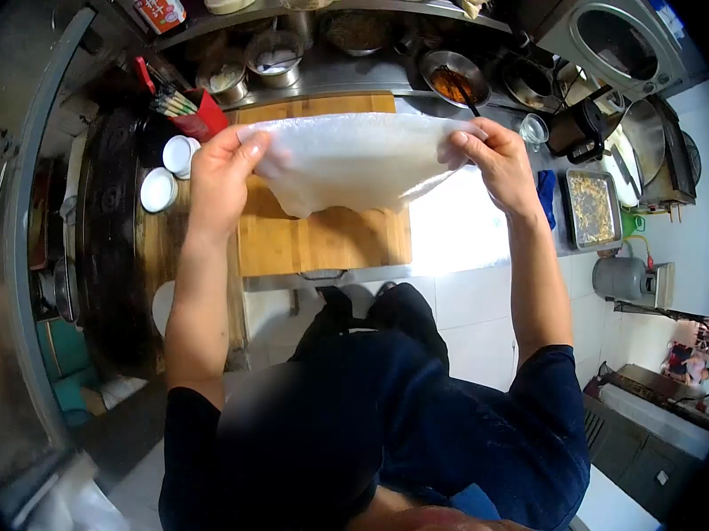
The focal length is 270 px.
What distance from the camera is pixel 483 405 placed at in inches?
10.15

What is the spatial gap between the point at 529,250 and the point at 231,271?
64.1 centimetres

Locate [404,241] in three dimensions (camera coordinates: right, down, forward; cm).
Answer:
(12.6, -5.9, 67.8)

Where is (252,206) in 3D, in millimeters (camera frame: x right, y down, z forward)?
(-250, -147, 628)

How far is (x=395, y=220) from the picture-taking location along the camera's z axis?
2.205ft

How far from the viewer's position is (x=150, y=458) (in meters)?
0.274

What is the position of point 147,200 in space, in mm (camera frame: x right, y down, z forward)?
(-547, -172, 554)

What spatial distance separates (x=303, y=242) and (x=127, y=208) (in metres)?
0.534

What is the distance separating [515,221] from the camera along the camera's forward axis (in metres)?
0.300

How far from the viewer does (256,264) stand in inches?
25.98

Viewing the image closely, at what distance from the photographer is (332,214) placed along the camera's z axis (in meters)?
0.663

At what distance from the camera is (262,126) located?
0.783ft

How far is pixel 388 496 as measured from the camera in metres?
0.158

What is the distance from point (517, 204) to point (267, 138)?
28.6 cm

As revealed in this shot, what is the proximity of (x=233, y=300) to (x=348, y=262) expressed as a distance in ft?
1.007

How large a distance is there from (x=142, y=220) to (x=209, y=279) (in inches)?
22.67

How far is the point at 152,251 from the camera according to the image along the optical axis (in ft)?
2.028
